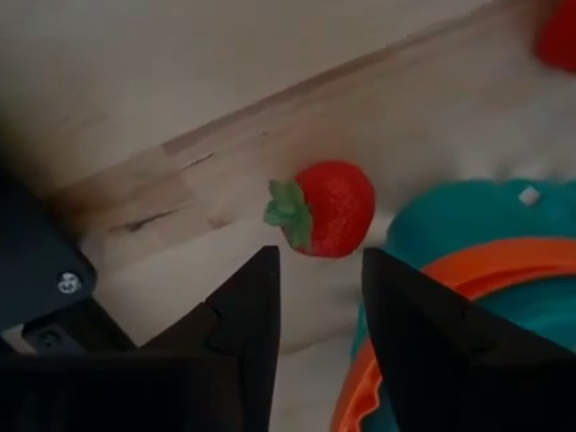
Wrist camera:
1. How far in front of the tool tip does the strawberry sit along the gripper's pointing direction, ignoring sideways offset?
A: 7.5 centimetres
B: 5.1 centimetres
B
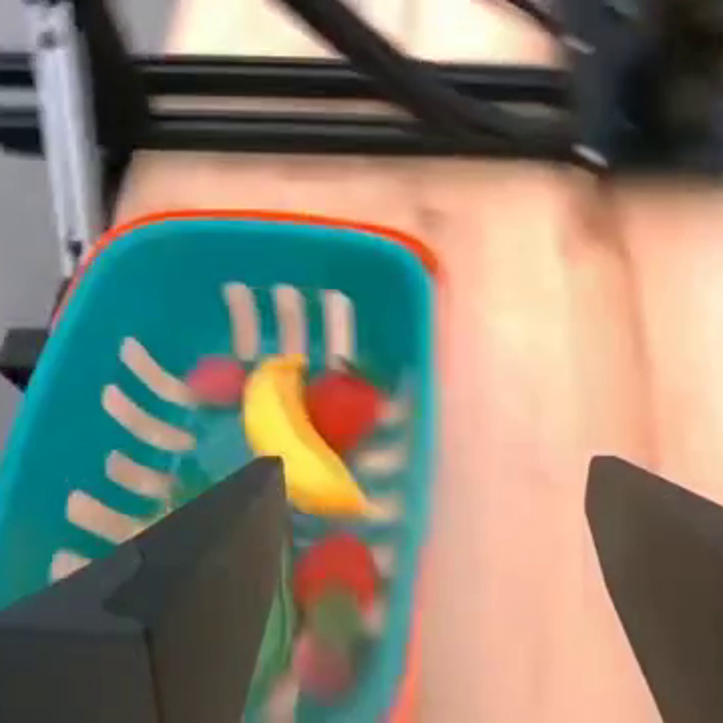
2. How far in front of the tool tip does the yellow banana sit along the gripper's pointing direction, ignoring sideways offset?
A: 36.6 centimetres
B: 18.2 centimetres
B
